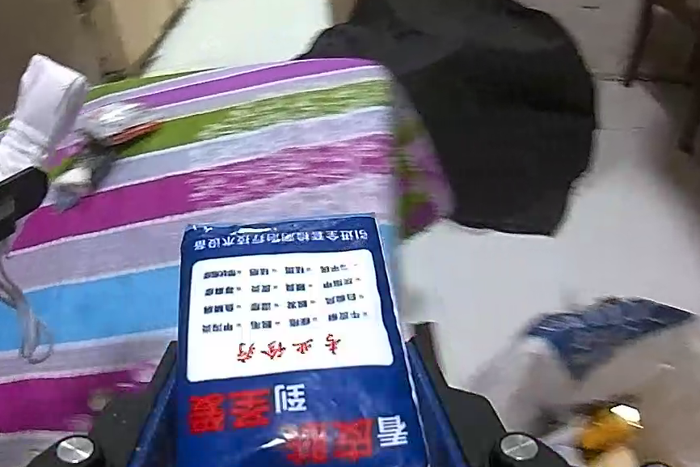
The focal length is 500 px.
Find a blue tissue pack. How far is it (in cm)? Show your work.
Position in the image: (295, 340)
Opposite edges: (174, 370), (407, 357)
Size in pixels = √((407 - 174)² + (370 - 357)²) = 233 px
True size ≈ 4.7 cm
Distance from the camera = focal length × true size / size in pixels = 500 × 4.7 / 233 = 10.1 cm
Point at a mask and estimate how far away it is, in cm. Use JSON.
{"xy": [36, 121], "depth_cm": 17.4}
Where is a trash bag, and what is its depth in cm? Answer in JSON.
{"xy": [643, 388], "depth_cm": 31.8}
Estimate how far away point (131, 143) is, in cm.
52.5
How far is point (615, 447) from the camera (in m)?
0.325
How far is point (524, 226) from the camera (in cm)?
102.9
